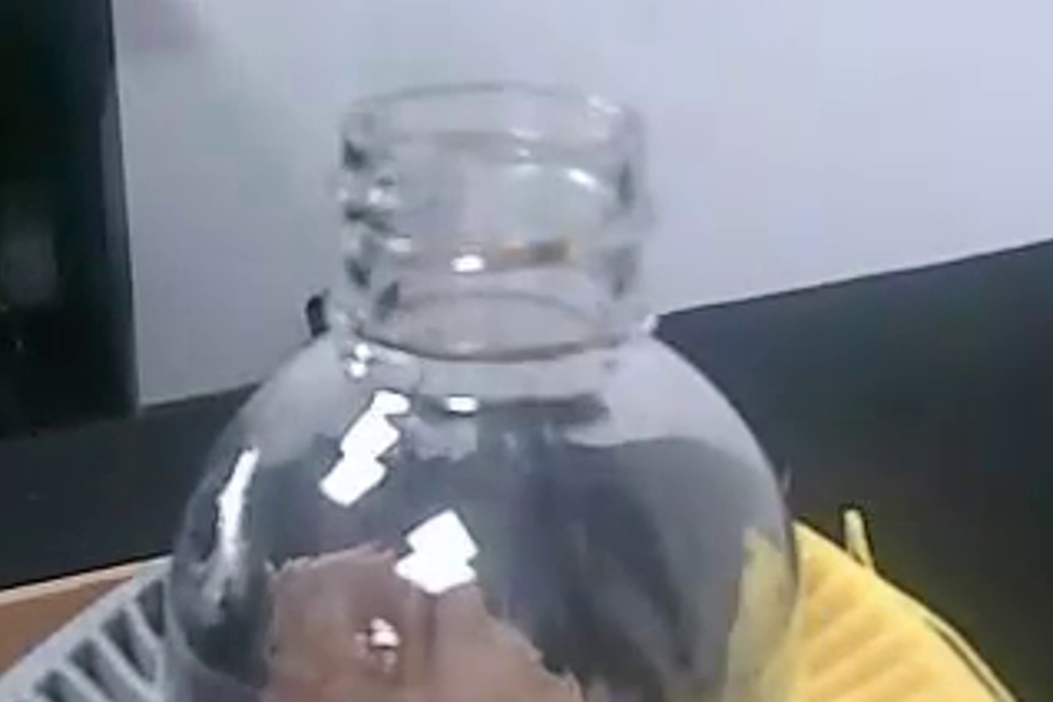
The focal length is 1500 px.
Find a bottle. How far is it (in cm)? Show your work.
Position in the image: (485, 581)
Edges: (170, 597), (793, 597)
Size in the image = 793 − 170 = 623 px
True size ≈ 4.2 cm
Depth = focal length × true size / size in the image = 1500 × 4.2 / 623 = 10.1 cm
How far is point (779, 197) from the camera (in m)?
1.076
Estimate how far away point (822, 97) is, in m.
1.015
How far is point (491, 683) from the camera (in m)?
0.092
